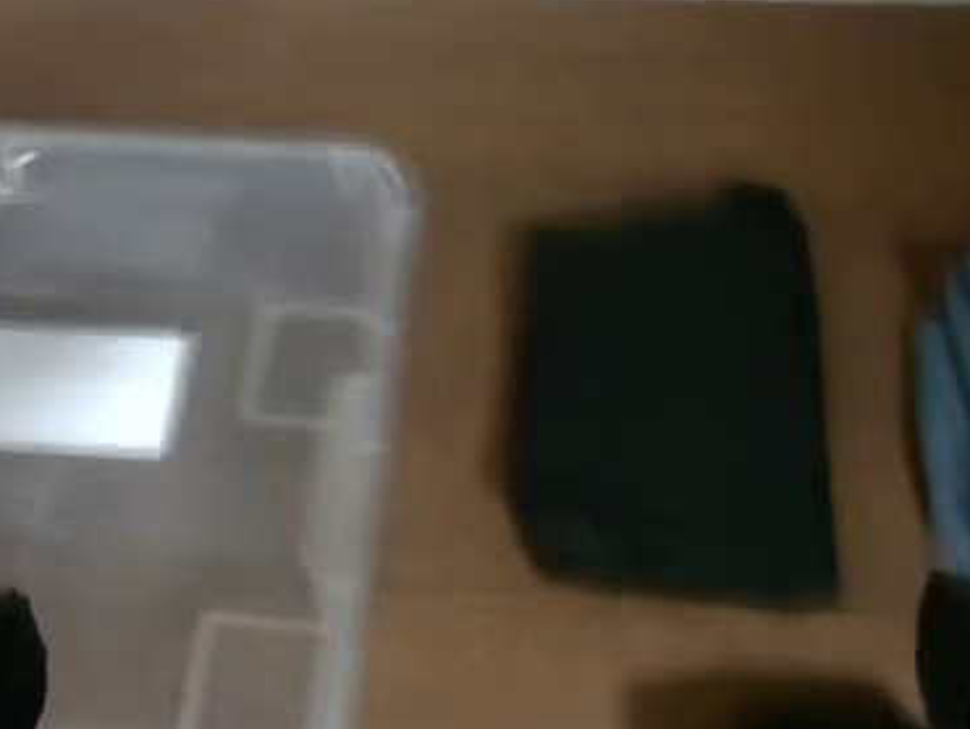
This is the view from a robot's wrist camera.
**Suppose a camera move to centre the black folded garment at 677,389 is too large. Which side of centre will the black folded garment at 677,389 end up on, left or right?**
Left.

**If the camera swivels sideways, in which direction, right or left, does the black folded garment at 677,389 get centred before it is lost?**
Right.

